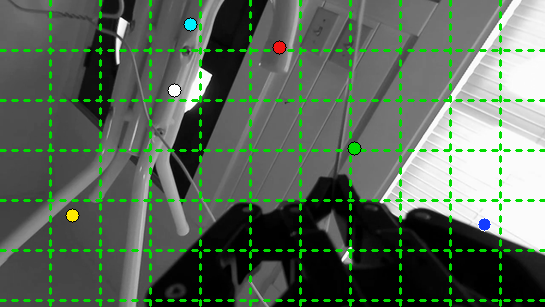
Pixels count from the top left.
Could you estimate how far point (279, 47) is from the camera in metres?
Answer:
0.189
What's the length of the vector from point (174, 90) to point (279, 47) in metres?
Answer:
0.139
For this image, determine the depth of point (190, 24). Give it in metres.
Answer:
0.272
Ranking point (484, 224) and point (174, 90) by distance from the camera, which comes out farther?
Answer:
point (484, 224)
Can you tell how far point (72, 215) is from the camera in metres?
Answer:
1.517
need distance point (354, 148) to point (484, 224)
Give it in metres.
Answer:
0.331
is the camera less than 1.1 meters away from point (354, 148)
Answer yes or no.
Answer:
yes
